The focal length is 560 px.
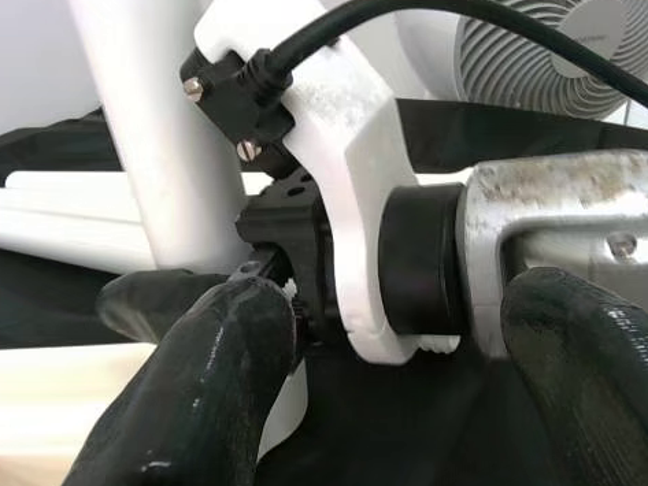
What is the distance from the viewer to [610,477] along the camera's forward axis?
6.3 cm

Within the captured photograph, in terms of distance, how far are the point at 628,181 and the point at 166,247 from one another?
0.13m

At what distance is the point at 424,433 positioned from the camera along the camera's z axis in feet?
0.63

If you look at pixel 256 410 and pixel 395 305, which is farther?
pixel 395 305

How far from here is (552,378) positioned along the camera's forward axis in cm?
7.8

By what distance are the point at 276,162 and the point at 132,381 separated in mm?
98

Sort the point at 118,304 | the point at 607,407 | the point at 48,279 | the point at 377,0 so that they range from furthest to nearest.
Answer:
the point at 48,279, the point at 118,304, the point at 377,0, the point at 607,407

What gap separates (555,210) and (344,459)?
0.357 feet

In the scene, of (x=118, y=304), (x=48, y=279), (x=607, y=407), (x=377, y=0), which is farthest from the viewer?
(x=48, y=279)

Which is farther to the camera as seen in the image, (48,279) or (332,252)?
(48,279)

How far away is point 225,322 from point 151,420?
0.02m

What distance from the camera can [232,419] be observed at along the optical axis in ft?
0.22

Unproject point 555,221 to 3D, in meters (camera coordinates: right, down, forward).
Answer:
(0.057, -0.005, 0.135)

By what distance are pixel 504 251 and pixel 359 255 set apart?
0.121 ft

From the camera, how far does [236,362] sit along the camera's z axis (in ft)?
0.23

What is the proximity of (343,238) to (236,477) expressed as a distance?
0.09 meters

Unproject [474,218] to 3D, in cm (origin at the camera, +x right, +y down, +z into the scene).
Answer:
(3.8, -0.6, 14.1)

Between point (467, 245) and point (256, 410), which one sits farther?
point (467, 245)

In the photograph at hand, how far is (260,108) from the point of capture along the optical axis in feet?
0.43

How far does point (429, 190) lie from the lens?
0.496 feet

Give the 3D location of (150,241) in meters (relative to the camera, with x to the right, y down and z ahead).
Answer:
(-0.056, 0.000, 0.182)

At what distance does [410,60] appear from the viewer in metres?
0.50

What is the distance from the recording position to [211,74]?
13.5 centimetres
